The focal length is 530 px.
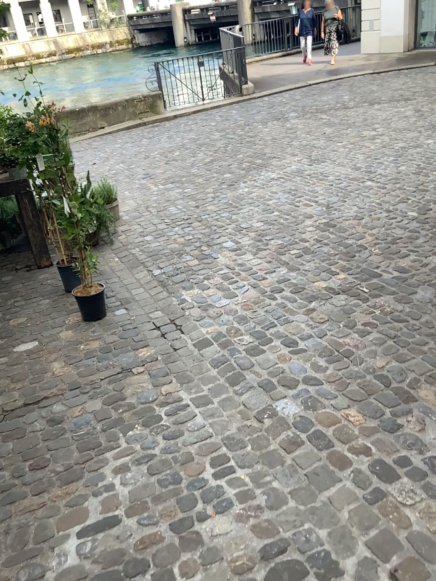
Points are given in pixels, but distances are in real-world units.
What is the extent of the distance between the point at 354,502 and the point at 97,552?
89cm

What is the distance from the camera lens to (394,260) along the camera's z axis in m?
3.56

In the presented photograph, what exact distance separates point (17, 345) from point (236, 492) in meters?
1.84

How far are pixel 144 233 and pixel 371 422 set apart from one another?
308cm

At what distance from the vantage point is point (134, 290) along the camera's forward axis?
3.75m

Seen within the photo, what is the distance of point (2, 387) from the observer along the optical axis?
9.20 feet

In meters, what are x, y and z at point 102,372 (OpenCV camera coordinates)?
(-0.61, 0.44, 2.82)

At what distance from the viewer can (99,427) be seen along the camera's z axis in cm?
239

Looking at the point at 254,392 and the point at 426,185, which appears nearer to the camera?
the point at 254,392

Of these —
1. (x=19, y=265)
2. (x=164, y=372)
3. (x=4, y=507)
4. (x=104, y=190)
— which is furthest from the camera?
(x=19, y=265)

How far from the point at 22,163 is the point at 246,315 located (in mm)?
1809

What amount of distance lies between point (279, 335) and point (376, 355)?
54 centimetres

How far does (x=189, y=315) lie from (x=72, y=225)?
2.98ft

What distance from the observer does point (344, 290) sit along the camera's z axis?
328 cm

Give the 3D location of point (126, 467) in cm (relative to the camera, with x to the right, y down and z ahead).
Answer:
(-36, 71, 214)

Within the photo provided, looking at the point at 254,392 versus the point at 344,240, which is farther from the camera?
the point at 344,240

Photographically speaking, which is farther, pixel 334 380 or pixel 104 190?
pixel 104 190

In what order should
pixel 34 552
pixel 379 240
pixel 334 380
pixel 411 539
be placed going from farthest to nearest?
pixel 379 240 → pixel 334 380 → pixel 34 552 → pixel 411 539

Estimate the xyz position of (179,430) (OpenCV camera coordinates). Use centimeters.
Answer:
(-17, 61, 233)

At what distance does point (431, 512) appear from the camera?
1769 millimetres

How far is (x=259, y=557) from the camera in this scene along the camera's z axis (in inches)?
67.3

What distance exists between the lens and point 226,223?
4.68 m

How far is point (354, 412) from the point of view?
2.26 metres
